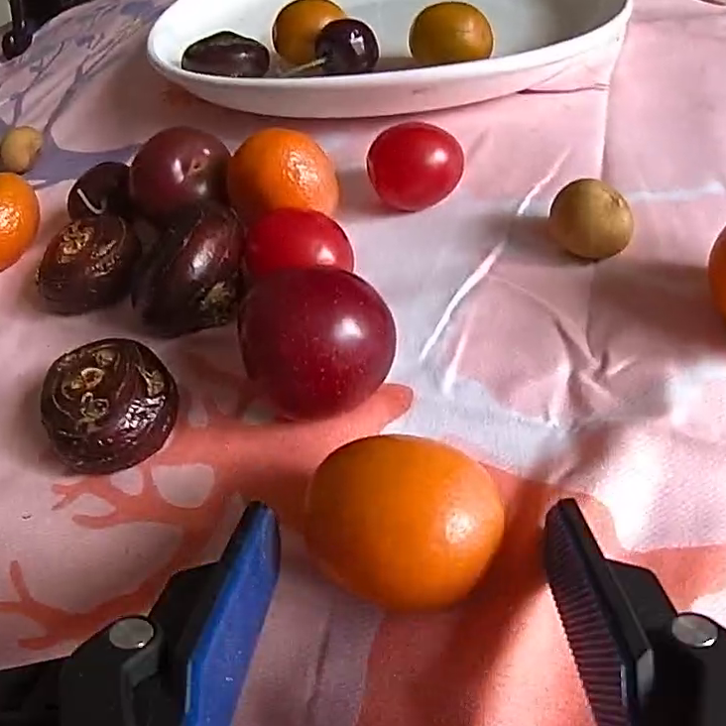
(1) teleop here, will the smooth orange fruit seen at (x=405, y=520) fit between the pads at 9cm open?
Solution: yes
(2) Compute the norm of the vector from the smooth orange fruit seen at (x=405, y=520) to the white oval dish seen at (x=553, y=5). In cm, please.
Solution: roughly 31.4cm
